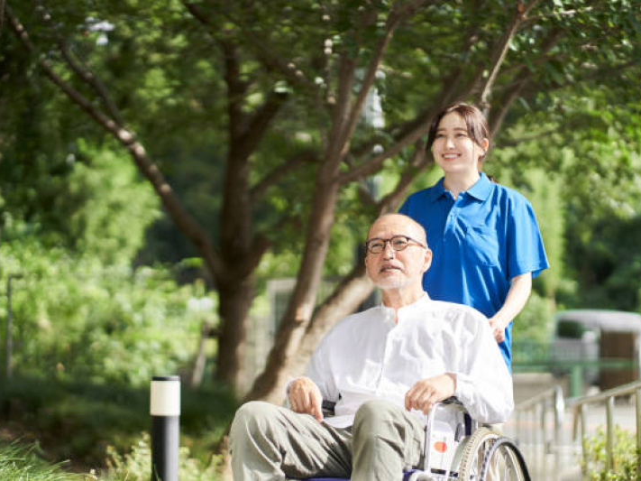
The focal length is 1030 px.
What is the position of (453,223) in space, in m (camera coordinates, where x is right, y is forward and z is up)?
(0.53, 4.13, 0.07)

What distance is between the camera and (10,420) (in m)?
8.66

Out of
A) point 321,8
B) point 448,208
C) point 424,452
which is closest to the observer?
point 424,452

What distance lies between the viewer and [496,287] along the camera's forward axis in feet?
13.5

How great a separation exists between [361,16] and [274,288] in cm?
792

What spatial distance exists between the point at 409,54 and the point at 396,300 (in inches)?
168

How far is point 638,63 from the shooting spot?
6689 millimetres

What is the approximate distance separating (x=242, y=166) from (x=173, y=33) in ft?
7.46

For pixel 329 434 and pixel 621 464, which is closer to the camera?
pixel 329 434

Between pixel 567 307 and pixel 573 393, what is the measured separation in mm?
18082

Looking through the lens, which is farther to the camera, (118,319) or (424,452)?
(118,319)

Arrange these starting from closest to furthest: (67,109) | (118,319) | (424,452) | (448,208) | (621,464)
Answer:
(424,452), (448,208), (621,464), (67,109), (118,319)

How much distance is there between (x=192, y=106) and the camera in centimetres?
1142

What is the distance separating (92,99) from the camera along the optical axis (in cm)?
987

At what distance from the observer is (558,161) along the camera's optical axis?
33.1ft

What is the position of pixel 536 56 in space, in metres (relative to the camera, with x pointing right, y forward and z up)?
(1.33, 6.32, 1.13)

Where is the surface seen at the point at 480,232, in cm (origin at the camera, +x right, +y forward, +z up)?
(64, 412, 3)

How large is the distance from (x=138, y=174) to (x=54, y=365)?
15828mm

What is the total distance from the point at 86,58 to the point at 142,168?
1.51 meters

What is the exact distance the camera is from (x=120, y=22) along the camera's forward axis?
8.80 meters

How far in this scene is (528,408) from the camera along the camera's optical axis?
29.9 feet

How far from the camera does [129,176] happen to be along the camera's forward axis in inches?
1094
